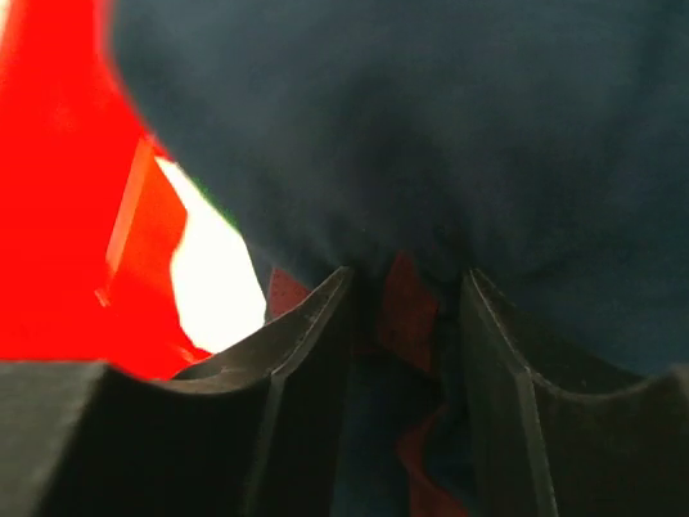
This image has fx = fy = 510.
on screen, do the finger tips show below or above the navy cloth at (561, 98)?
The finger tips appear below the navy cloth at (561, 98) in the shot.

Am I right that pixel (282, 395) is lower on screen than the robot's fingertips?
Yes.

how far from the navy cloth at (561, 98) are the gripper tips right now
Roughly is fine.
The gap from the gripper tips to the navy cloth at (561, 98) is around 3 inches.

